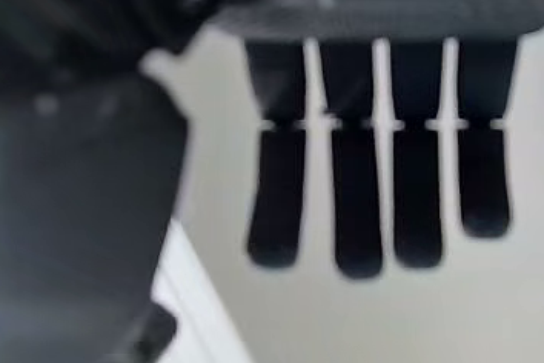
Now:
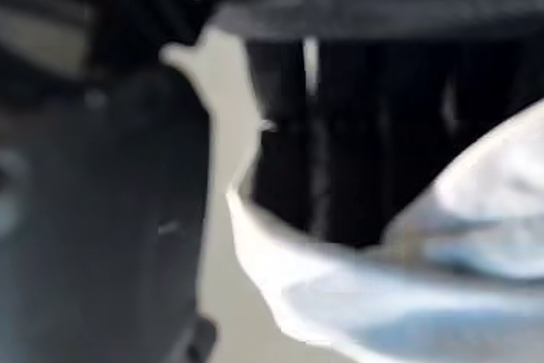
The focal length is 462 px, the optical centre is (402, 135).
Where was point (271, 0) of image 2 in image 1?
on the gripper
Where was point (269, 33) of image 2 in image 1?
on the gripper
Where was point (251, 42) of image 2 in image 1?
on the gripper
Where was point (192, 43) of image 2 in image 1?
on the gripper
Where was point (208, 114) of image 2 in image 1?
on the gripper
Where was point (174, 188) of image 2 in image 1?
on the gripper
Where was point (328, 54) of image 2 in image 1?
on the gripper
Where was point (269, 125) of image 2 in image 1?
on the gripper
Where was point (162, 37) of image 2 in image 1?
on the gripper
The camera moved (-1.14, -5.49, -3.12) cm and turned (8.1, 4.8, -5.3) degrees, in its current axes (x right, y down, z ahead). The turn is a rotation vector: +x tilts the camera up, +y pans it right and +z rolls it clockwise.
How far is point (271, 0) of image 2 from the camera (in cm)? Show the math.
Same point in image 1: it moves with the camera, so can't triangulate
Depth by eye ≈ 6.6 cm
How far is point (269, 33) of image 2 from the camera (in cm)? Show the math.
Same point in image 1: it moves with the camera, so can't triangulate
Depth by eye ≈ 7.9 cm
